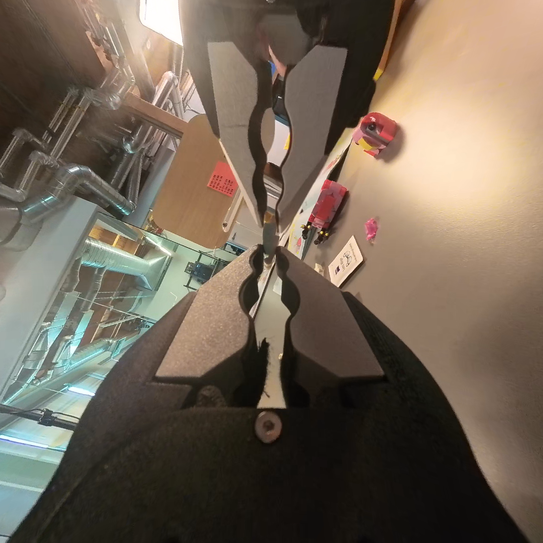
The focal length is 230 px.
- Distance of the spot at 18,201 from the lens, in m? Reply in plain English.
- I'd say 2.23 m.
- The spot at 81,105 further away than the spot at 121,189?
- No.
- From the camera, how far is the spot at 537,364, in m? Reply in plain English.
- Estimated at 0.09 m.
- What's the distance to the spot at 266,178 from the camera position, in m? Reply in plain English.
- About 1.38 m.
